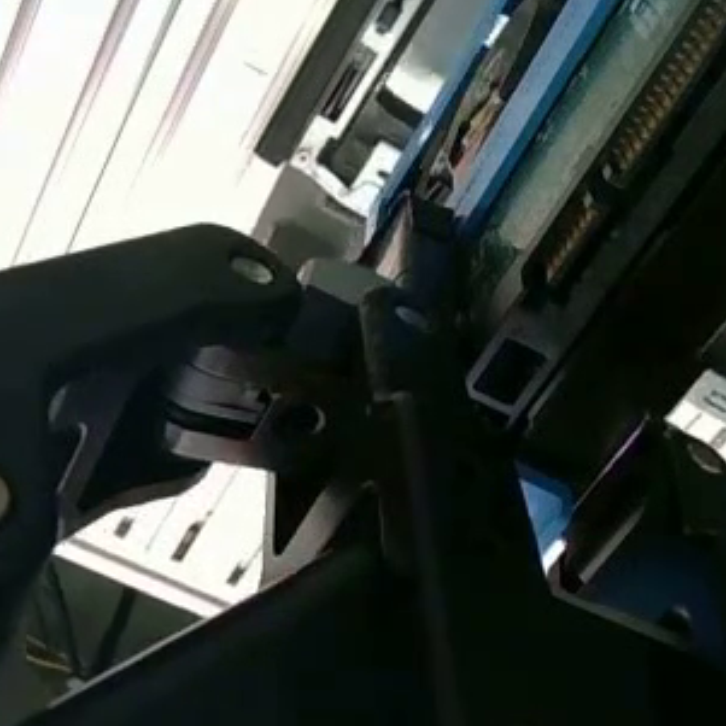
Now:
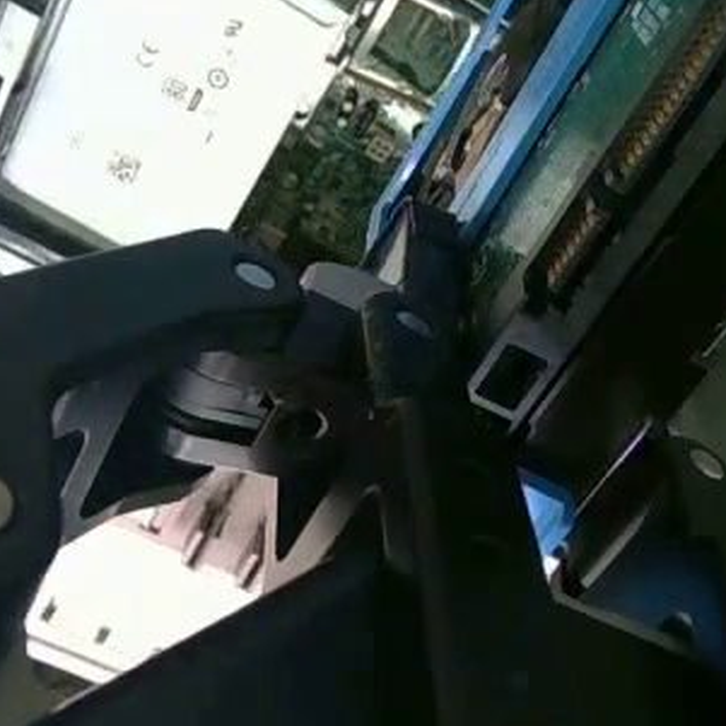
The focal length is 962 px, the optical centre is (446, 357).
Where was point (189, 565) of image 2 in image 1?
hidden
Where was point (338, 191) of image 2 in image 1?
hidden
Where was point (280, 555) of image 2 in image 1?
on the gripper
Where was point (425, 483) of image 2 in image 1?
on the gripper
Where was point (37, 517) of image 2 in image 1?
on the gripper
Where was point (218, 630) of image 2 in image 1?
on the gripper
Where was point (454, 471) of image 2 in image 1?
on the gripper
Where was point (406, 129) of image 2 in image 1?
hidden
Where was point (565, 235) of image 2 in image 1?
moved
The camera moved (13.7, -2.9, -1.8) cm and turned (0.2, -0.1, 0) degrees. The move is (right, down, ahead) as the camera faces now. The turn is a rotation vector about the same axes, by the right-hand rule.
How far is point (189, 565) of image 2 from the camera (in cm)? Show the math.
Match in image 1: hidden, so can't triangulate
Estimated depth ~ 61.0 cm
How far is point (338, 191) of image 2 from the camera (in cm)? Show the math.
Match in image 1: hidden, so can't triangulate
Estimated depth ~ 47.5 cm
